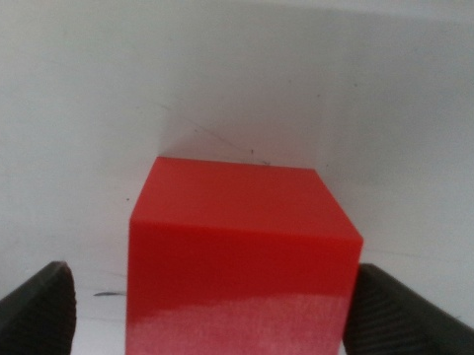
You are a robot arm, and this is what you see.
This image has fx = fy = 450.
Input: In the wrist view, how should the gripper be shifted to sit in line with the red cube in meters?
Output: 0.007 m to the right and 0.021 m up, then it's aligned.
